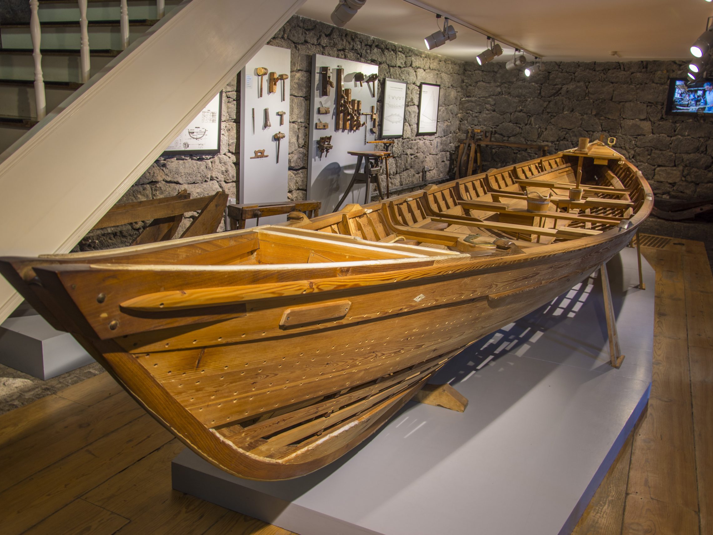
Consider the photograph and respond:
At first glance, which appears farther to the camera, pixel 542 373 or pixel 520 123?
pixel 520 123

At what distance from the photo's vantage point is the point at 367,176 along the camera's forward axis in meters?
7.78

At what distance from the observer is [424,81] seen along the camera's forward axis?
10766 millimetres

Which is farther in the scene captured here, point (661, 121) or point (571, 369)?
point (661, 121)

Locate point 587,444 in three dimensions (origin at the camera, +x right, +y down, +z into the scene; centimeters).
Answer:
(118, 90, 259)

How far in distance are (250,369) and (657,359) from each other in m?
3.65

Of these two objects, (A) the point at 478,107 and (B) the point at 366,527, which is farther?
(A) the point at 478,107

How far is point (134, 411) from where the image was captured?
9.92 feet

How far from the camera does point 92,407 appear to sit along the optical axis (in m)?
3.04

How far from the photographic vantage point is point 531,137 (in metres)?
12.3

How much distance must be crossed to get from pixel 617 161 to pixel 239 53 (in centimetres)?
637

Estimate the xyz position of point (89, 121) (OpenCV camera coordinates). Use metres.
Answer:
(-1.19, -0.65, 2.32)

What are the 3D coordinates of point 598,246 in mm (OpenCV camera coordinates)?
(1534, -135, 3228)

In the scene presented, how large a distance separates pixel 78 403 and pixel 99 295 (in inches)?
89.3

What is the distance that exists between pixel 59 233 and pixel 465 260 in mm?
1739

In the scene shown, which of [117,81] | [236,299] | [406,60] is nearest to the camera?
[236,299]

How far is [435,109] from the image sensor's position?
11.4 metres

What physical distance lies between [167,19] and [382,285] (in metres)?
1.90

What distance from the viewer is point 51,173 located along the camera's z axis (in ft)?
7.23

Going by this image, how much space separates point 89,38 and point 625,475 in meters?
3.71

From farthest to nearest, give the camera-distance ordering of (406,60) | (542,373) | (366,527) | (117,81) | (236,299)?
(406,60), (542,373), (117,81), (366,527), (236,299)

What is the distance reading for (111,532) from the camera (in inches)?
83.8

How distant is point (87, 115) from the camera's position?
7.56ft
